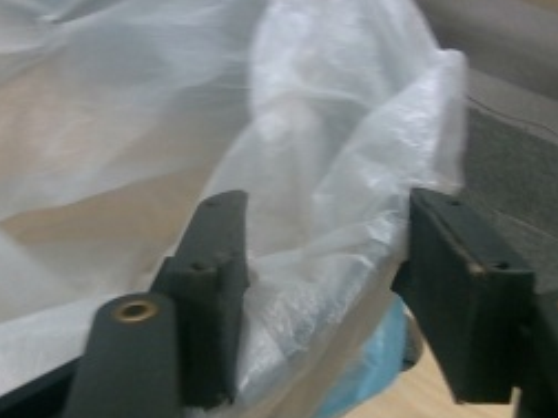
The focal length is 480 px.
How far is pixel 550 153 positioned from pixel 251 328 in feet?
5.027

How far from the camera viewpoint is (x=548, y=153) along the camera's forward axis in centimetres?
138.5

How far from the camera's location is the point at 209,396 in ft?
0.253

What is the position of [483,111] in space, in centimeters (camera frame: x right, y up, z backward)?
(63.5, 30.3, -147.6)

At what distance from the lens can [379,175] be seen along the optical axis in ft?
0.409

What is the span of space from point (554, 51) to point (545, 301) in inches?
78.19

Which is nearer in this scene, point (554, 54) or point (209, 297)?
point (209, 297)

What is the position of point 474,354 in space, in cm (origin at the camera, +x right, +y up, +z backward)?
(3.0, -2.3, -7.5)

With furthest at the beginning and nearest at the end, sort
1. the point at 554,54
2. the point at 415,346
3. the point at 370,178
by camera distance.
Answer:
the point at 554,54, the point at 415,346, the point at 370,178

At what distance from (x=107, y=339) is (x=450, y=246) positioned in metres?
0.055

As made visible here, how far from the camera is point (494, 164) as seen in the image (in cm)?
134.0

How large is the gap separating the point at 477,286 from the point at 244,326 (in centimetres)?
4.0

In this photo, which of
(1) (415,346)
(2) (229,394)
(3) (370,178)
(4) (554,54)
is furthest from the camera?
(4) (554,54)

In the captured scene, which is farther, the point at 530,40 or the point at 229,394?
the point at 530,40

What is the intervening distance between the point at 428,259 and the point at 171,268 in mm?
47

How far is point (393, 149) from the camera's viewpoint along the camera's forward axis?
131 millimetres

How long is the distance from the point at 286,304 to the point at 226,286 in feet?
0.059

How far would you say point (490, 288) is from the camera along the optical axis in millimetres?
71

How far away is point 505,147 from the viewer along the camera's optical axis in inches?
54.64

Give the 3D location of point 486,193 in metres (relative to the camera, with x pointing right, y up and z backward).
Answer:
(0.551, 0.042, -1.275)

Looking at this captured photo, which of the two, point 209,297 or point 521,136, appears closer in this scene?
point 209,297

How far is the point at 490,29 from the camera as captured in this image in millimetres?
1759

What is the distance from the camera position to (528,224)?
48.27 inches
